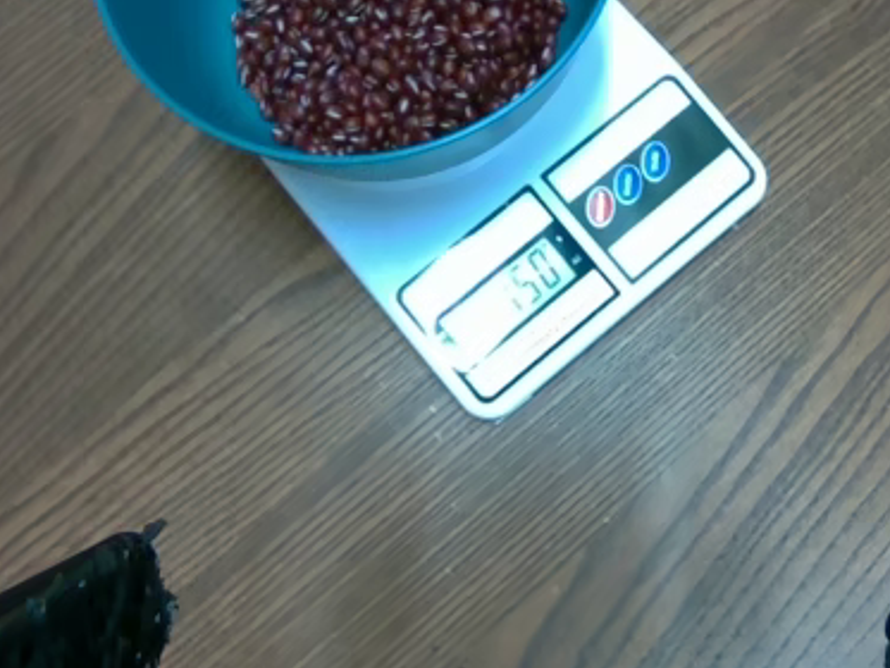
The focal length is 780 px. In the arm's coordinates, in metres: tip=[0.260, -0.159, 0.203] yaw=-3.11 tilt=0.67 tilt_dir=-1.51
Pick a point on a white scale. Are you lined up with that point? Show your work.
White scale: at (507, 254)
Going straight down, the gripper lands at: (551, 506)
Gap right in the image: about -0.017 m
Gap up in the image: about 0.095 m
Image right, in the arm's axes = (cos(yaw), sin(yaw)) = (cos(-3.11), sin(-3.11)) = (-1.000, -0.032)
Image up, in the arm's axes = (-sin(yaw), cos(yaw)) = (0.032, -1.000)
Move = gap right * image right + gap up * image up = -0.017 * (-1.000, -0.032) + 0.095 * (0.032, -1.000) = (0.020, -0.094) m
New position = tip + move = (0.260, -0.159) + (0.020, -0.094) = (0.280, -0.253) m
Distance to move = sqrt(0.020^2 + (-0.094)^2) = 0.096 m
Lined up (within 0.02 m)? 0.096 >= 0.02, so no
